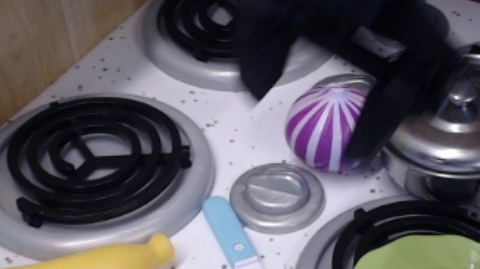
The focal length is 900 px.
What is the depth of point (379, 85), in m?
0.34
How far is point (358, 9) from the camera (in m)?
0.33
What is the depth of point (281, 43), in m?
0.38
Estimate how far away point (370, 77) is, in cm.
35.3
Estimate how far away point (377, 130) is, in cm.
35.6
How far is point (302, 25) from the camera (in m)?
0.35
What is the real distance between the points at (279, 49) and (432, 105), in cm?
7.5
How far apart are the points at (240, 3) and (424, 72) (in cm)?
7.7
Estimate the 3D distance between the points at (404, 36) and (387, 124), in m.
0.04
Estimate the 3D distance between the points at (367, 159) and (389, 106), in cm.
3.6
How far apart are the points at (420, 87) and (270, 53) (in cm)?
6.8
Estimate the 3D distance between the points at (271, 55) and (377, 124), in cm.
5.7
